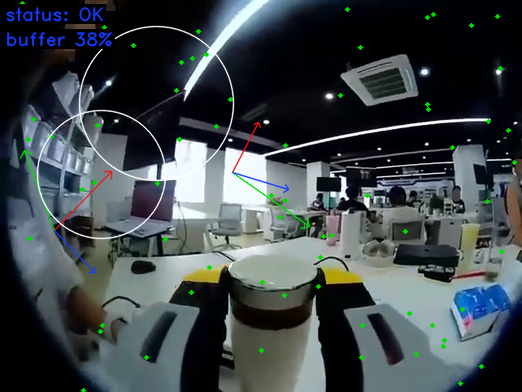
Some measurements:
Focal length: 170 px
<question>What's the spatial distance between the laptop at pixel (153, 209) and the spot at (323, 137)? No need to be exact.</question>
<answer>About 4.4m</answer>
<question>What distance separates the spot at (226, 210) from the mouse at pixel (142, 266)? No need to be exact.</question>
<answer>About 2.8m</answer>
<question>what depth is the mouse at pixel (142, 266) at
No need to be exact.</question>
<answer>About 0.4m</answer>
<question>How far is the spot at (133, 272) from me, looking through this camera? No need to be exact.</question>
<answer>About 0.4m</answer>
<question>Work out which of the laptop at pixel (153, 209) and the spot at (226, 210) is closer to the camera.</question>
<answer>The laptop at pixel (153, 209)</answer>
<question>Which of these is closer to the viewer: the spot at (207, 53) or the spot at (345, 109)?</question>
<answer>The spot at (207, 53)</answer>
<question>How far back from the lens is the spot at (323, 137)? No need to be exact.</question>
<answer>About 4.3m</answer>
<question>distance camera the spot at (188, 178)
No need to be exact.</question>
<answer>About 4.2m</answer>
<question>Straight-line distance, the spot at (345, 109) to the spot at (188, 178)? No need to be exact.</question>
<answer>About 4.1m</answer>
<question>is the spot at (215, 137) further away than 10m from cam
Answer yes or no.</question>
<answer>No</answer>
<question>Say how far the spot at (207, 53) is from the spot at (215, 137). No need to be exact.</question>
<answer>About 3.4m</answer>
